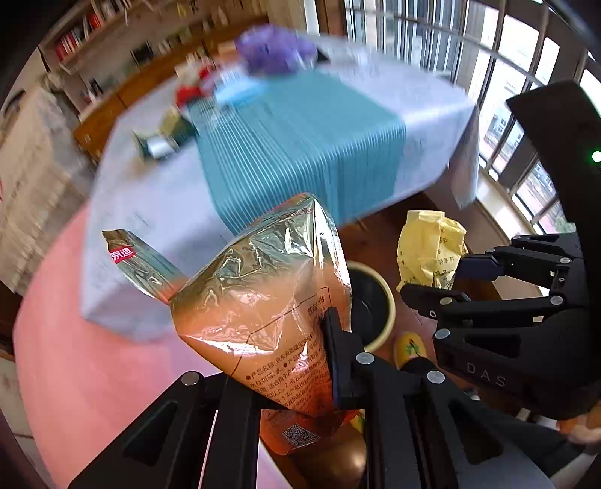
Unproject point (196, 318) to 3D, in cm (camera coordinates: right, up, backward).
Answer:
(-3.4, -1.8, -6.2)

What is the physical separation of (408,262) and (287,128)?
167mm

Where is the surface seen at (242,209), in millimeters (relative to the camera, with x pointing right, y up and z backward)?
(-60, 43, -195)

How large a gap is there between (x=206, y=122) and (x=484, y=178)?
0.765 meters

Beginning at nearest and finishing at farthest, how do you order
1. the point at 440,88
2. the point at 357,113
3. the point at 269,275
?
the point at 269,275, the point at 357,113, the point at 440,88

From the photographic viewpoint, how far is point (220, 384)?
0.070m

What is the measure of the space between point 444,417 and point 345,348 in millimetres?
45

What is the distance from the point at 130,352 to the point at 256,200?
1.117ft

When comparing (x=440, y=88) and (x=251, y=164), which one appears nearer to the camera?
(x=251, y=164)

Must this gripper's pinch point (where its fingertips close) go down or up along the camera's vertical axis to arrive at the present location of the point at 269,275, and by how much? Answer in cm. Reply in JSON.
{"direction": "up", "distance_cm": 2.9}

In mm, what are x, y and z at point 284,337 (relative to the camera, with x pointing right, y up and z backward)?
(-8, -25, -70)

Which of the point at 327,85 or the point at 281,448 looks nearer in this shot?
the point at 281,448

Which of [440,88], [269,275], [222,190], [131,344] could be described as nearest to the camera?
[269,275]

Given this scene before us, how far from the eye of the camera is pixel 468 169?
1.075 ft

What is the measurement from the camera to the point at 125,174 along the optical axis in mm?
225

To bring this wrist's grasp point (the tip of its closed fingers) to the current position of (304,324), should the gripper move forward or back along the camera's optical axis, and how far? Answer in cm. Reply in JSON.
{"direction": "back", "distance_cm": 5.4}

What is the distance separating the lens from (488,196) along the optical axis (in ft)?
1.734

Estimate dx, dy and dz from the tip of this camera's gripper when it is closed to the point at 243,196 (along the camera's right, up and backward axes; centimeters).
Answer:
(-5.6, 8.7, -5.6)

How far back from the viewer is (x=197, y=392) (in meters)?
0.059

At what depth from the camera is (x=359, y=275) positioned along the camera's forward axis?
0.557 metres

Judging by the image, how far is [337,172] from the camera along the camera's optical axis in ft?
0.714

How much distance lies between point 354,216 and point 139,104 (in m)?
0.624

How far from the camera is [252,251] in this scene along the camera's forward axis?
8.5 centimetres

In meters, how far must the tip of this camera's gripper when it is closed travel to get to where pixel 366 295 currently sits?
0.520

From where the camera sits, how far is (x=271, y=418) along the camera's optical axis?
8.5 centimetres

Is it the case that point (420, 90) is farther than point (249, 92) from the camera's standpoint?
No

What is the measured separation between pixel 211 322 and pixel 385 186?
0.271 metres
